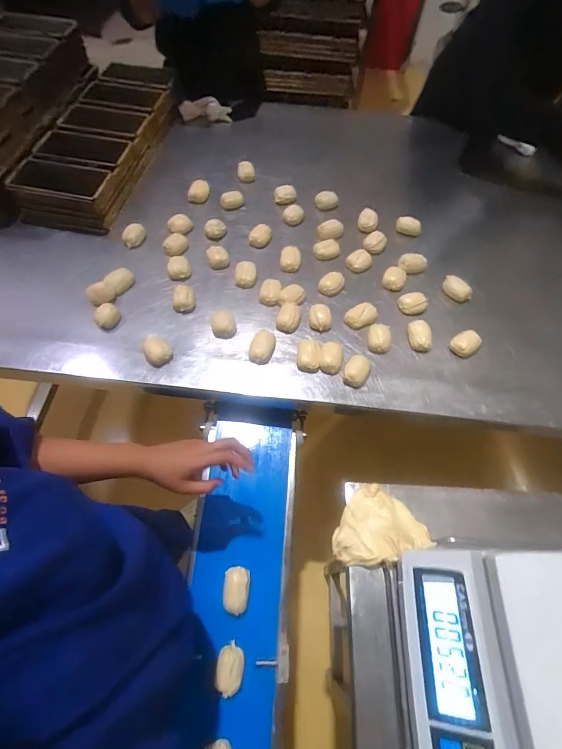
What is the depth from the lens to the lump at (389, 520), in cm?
50.8
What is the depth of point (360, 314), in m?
0.77
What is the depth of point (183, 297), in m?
0.77
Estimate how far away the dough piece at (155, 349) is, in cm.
72.4
